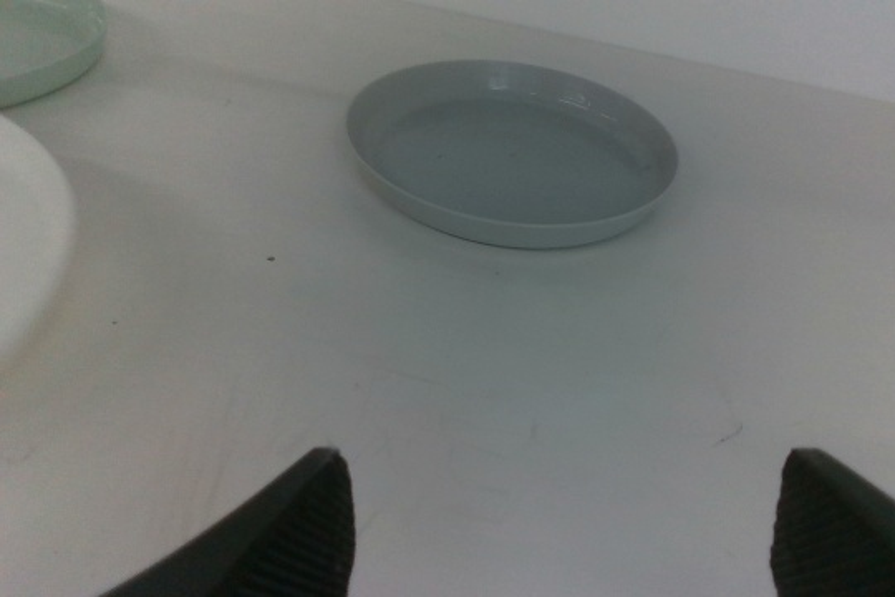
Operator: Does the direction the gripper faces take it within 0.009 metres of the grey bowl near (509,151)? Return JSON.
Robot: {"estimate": false}
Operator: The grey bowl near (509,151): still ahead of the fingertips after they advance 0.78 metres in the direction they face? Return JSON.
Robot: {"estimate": false}
